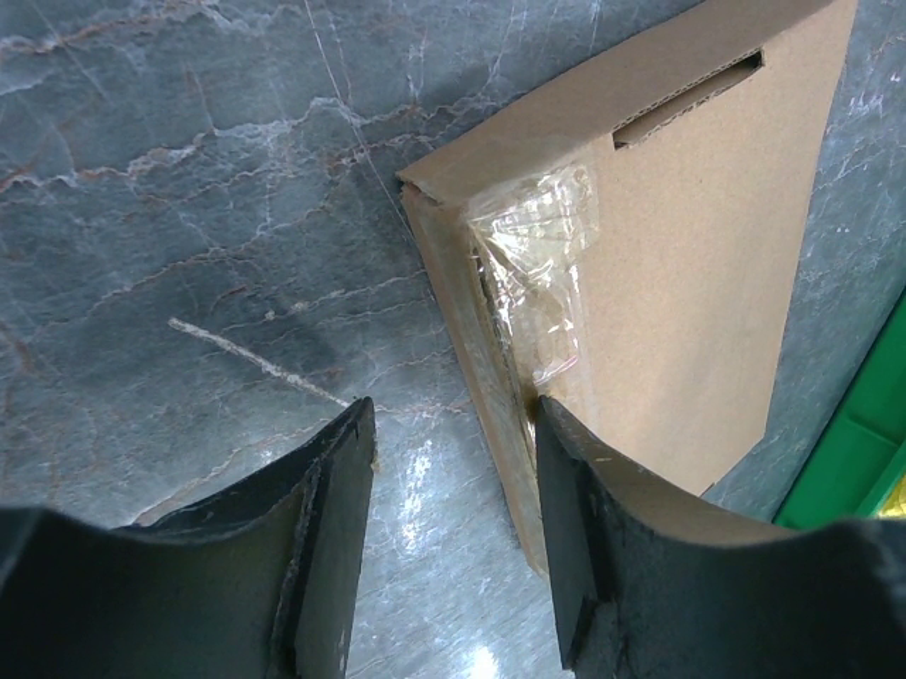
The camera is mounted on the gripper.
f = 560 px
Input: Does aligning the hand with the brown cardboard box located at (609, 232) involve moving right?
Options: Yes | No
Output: Yes
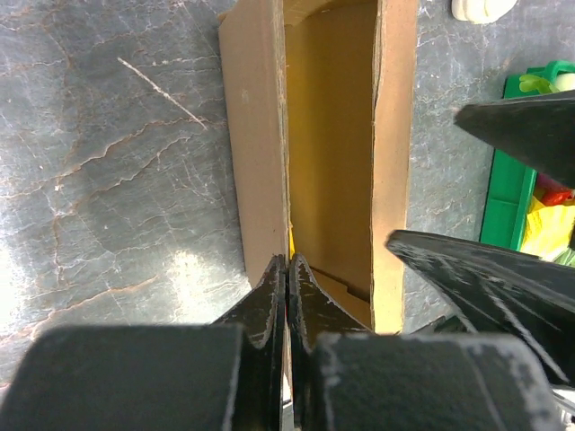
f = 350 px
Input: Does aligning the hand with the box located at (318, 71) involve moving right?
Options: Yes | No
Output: Yes
